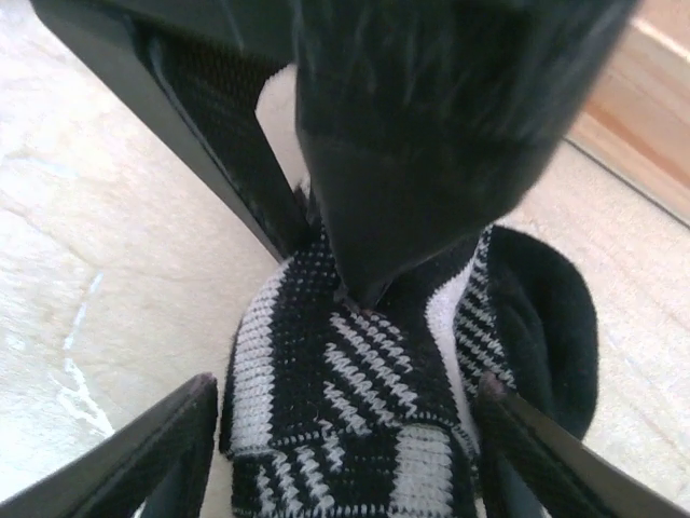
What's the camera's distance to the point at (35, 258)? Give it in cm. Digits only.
11.9
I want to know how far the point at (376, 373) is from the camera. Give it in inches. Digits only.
3.1
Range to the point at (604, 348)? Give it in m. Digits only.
0.150
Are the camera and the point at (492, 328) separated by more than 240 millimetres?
Nope.
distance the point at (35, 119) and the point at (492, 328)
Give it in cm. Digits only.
15.5
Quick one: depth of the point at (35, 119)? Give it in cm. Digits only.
13.6
